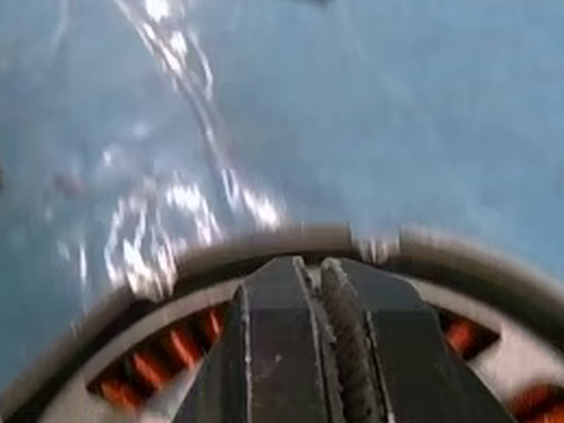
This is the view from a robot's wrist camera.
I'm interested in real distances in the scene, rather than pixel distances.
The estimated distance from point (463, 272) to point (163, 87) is 13 centimeters.
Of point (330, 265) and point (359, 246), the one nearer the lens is point (330, 265).
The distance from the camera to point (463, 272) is 12 centimeters.
